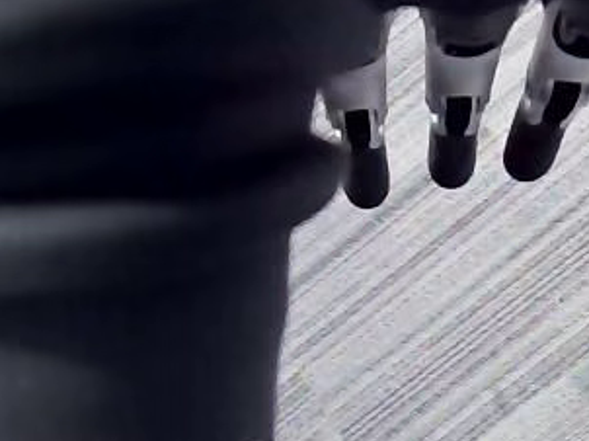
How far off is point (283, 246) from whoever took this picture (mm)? 68
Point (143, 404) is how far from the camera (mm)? 67
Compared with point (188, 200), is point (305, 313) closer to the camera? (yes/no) no
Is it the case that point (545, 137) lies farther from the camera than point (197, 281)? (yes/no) yes
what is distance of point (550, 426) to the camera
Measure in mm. 532
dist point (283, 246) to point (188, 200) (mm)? 13
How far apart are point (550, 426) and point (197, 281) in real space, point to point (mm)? 569
